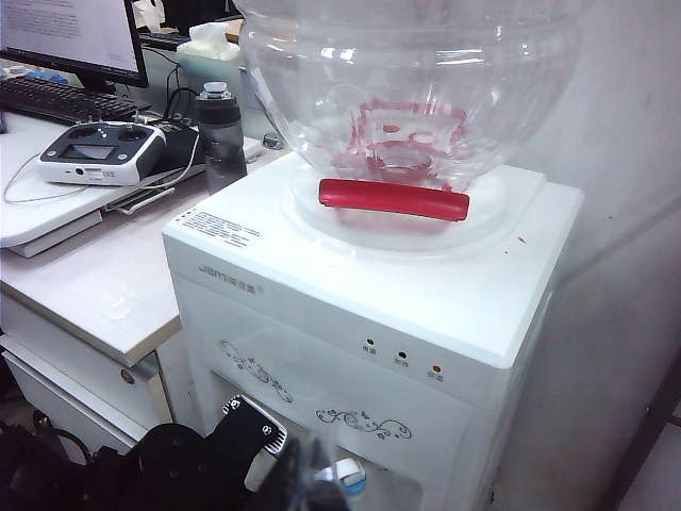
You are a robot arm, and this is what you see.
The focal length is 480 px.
- distant one of the remote controller at column 101, row 152, point column 285, row 434: The remote controller at column 101, row 152
- measured depth of the blue-collared outlet at column 348, row 477: 41.1 centimeters
- closer: point column 39, row 203 or the dispenser at column 426, row 320: The dispenser at column 426, row 320
- Euclidean the remote controller at column 101, row 152–point column 570, row 20: 72.0 centimeters
- farther object (point column 408, row 42 | point column 427, row 236): Point column 427, row 236
- point column 570, row 20 camera range: 29.7 centimeters
- measured depth of point column 460, row 491: 36.2 centimeters
- point column 126, row 460 camera distance: 32.1 centimeters
